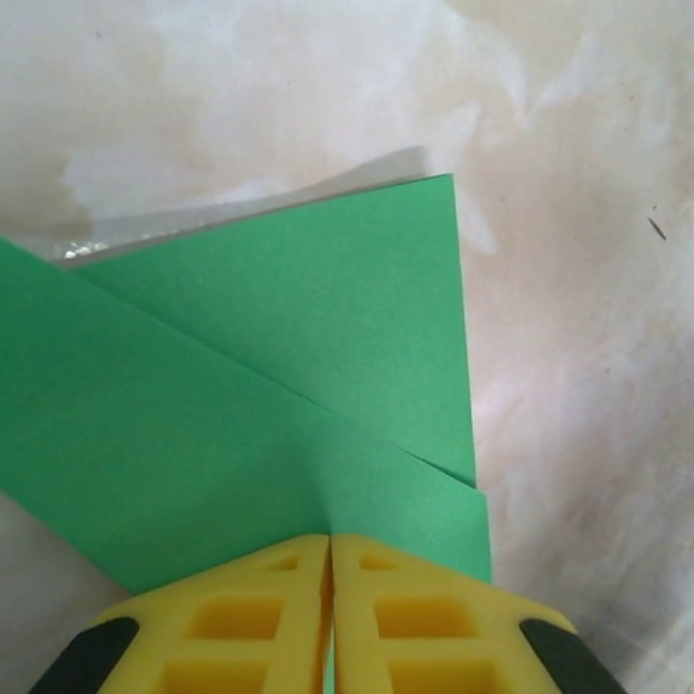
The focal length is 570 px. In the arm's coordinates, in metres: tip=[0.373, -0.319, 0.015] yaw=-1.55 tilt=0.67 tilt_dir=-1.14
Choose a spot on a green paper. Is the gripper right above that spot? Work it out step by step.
Green paper: at (166, 459)
Going straight down, the gripper lands at: (327, 559)
Offset right in the picture: about -0.027 m
Offset up in the picture: about 0.024 m
Picture right, in the arm's axes = (cos(yaw), sin(yaw)) = (cos(-1.55), sin(-1.55)) = (0.021, -1.000)
Picture up, in the arm's axes = (-sin(yaw), cos(yaw)) = (1.000, 0.021)
Move = offset right * picture right + offset up * picture up = -0.027 * (0.021, -1.000) + 0.024 * (1.000, 0.021) = (0.023, 0.028) m
Goal = tip + move = (0.373, -0.319) + (0.023, 0.028) = (0.396, -0.291) m
Length of the move = sqrt(0.023^2 + 0.028^2) = 0.036 m
Lined up (within 0.02 m)? 0.036 >= 0.02, so no
